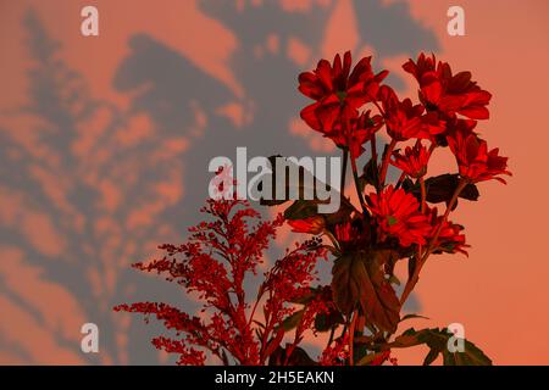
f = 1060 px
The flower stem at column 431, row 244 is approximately 0.4 centimeters in width.
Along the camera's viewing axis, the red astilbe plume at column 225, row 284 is 67.4 centimeters out.
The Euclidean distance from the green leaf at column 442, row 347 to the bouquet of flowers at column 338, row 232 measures 10.6 centimeters.
